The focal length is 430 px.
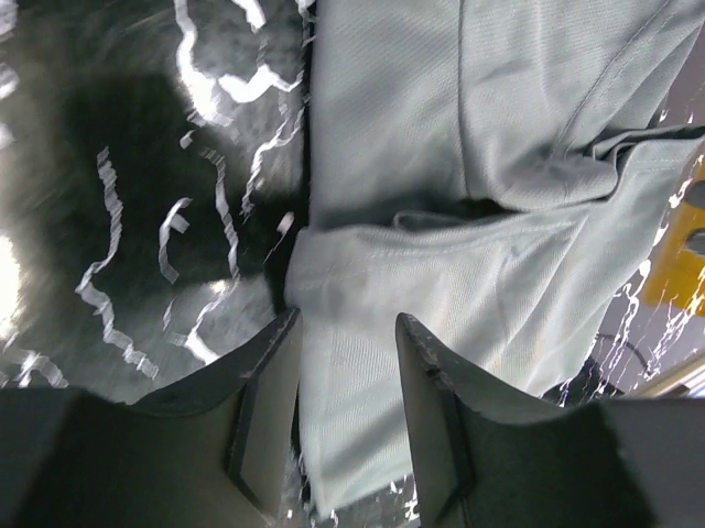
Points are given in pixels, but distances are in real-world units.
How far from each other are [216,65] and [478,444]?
120mm

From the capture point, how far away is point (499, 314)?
0.224 metres

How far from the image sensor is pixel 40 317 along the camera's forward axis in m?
0.129

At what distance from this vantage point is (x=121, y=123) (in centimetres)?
11.8

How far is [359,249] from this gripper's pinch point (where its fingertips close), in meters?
0.029

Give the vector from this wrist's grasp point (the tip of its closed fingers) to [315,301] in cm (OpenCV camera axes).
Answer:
(-1.3, -0.7, 1.3)

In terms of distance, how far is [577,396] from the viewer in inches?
15.21

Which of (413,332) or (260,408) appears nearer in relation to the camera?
(260,408)

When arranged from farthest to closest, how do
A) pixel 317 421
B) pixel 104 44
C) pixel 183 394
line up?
pixel 317 421
pixel 104 44
pixel 183 394

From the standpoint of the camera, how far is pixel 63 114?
11.0 centimetres

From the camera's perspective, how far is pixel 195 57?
0.120 meters

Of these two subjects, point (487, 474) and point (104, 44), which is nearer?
point (487, 474)

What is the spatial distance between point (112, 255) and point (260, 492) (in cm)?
8.5

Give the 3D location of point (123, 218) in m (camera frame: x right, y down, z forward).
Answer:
(-0.069, -0.015, 0.129)

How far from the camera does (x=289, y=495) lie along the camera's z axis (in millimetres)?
232

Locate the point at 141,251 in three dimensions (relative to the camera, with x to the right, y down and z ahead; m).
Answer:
(-0.067, -0.005, 0.135)

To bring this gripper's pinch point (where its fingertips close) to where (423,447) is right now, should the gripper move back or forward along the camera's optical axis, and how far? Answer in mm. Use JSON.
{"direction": "back", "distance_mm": 48}

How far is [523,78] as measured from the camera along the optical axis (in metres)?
0.163

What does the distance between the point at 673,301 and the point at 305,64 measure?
1.405ft

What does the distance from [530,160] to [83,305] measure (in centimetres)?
17.4

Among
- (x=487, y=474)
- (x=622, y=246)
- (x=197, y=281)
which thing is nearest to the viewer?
(x=487, y=474)

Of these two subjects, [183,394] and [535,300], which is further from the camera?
[535,300]

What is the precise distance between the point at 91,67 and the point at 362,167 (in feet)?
0.275

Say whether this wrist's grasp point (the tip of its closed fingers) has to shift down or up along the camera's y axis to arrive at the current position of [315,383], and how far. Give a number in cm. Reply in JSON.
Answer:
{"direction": "down", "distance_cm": 2.9}

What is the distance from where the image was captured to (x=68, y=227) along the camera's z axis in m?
0.122

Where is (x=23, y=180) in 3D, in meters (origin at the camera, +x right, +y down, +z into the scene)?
(-0.087, -0.023, 0.112)

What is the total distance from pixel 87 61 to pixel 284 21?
2.16 inches
